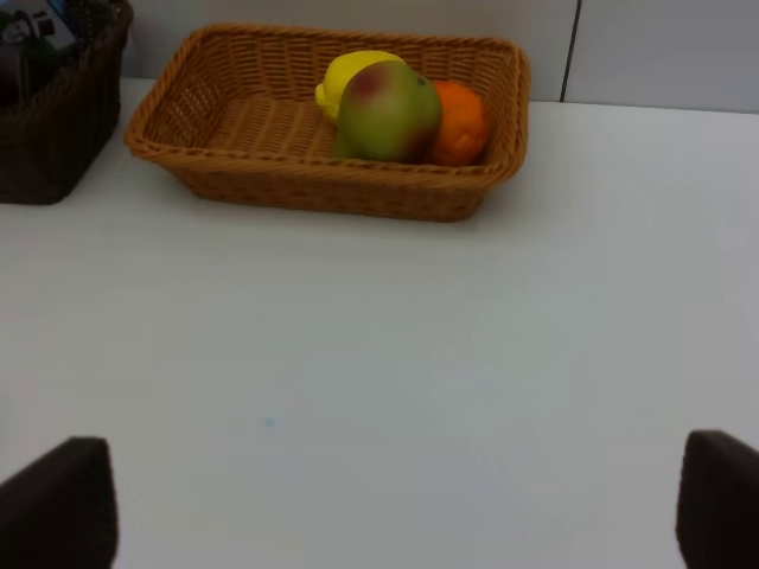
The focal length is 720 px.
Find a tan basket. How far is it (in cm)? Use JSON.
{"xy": [230, 119], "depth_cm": 66.3}
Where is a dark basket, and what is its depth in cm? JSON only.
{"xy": [53, 133], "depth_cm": 56.0}
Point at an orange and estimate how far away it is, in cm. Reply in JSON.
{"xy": [465, 125], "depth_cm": 56.4}
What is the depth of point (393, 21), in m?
0.652
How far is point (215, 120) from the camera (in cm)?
65.4
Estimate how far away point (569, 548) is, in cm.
39.3
